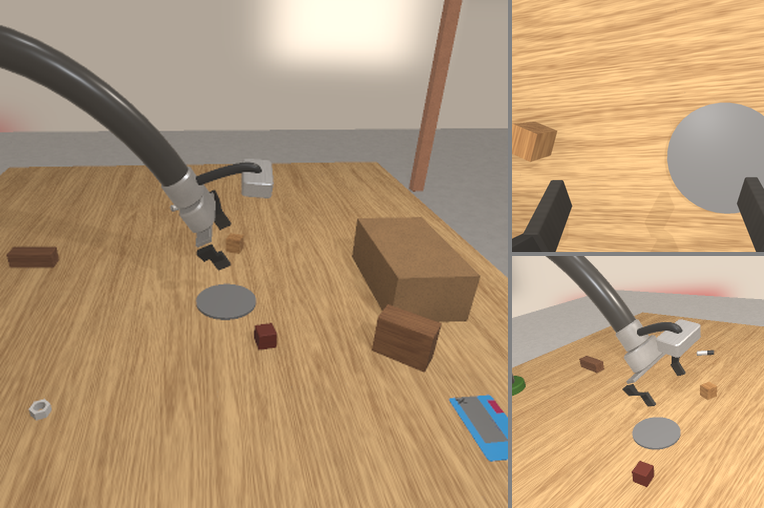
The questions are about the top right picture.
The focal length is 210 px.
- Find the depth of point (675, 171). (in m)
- 0.181 metres, roughly.
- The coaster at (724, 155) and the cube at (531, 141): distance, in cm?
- About 16.7 centimetres.
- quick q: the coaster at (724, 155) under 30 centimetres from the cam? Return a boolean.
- true
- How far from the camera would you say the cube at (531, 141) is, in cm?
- It's about 19.2 centimetres away.
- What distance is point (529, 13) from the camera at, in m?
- I'd estimate 0.213 metres.
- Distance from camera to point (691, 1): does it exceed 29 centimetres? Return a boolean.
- false
